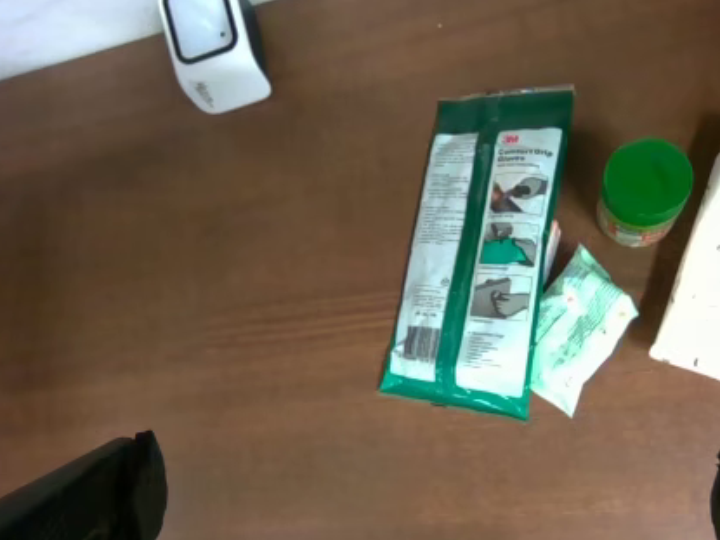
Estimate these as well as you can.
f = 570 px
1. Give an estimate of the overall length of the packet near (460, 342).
30 centimetres
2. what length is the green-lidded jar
9 centimetres
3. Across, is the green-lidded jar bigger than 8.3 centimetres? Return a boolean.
False
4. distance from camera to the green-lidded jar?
44 centimetres
